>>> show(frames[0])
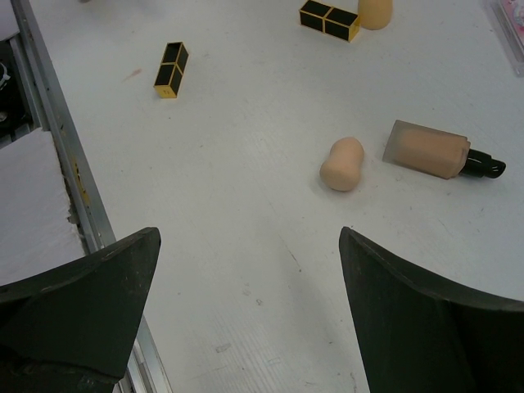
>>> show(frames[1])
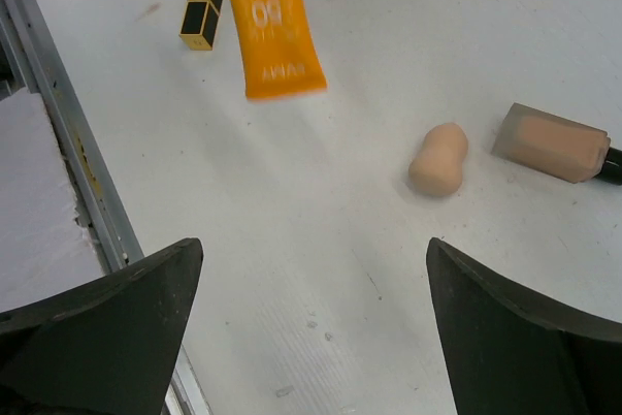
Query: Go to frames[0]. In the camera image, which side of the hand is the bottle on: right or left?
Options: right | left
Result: right
